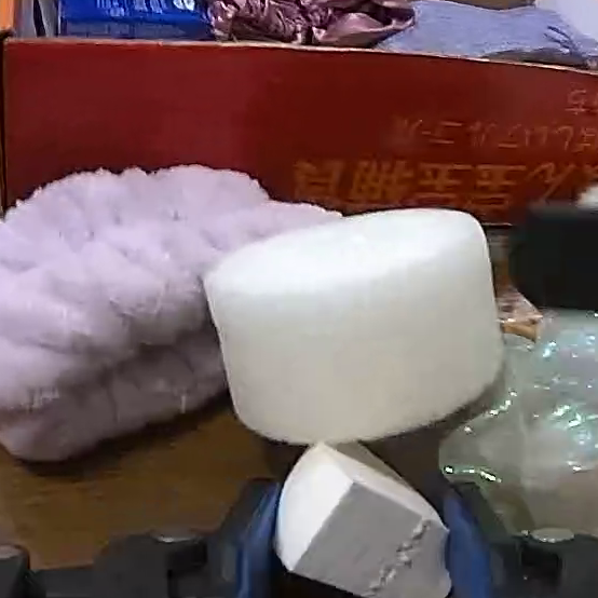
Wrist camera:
If x runs from the photo's left edge rightward, is the white sponge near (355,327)'s x minus the blue tissue pack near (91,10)'s x positive?
a. no b. yes

b.

Does the blue tissue pack lie within pixel columns width / 2 to width?
a. yes b. no

b.

If a horizontal line sweeps up the photo from its bottom edge, which would it touch first, the blue tissue pack or the white sponge?
a. the white sponge b. the blue tissue pack

a.

